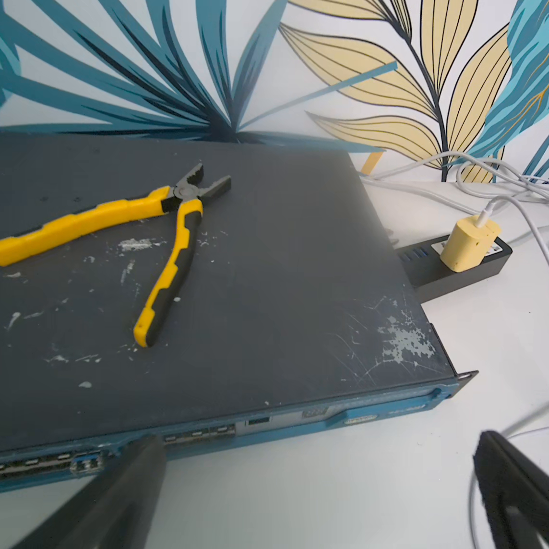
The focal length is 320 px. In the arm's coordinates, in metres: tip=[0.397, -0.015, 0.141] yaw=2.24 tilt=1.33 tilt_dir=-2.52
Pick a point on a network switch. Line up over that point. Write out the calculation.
Network switch: at (207, 274)
Going straight down, the gripper lands at: (277, 544)
Offset right in the image ~ -0.071 m
Offset up in the image ~ 0.139 m
Image right, in the arm's axes = (cos(yaw), sin(yaw)) = (cos(2.24), sin(2.24)) = (-0.620, 0.784)
Image up, in the arm's axes = (-sin(yaw), cos(yaw)) = (-0.784, -0.620)
Move = offset right * image right + offset up * image up = -0.071 * (-0.620, 0.784) + 0.139 * (-0.784, -0.620) = (-0.065, -0.142) m
New position = tip + move = (0.397, -0.015) + (-0.065, -0.142) = (0.332, -0.157) m
Length of the move = sqrt((-0.065)**2 + (-0.142)**2) = 0.156 m
Lined up to begin with (within 0.02 m)? 0.156 >= 0.02, so no
